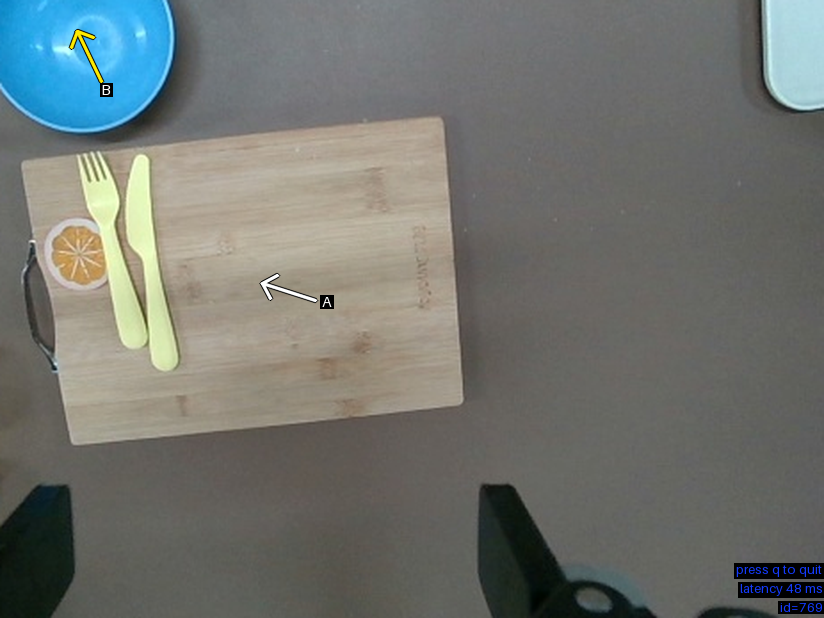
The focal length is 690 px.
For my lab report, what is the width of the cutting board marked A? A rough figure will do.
~13 in
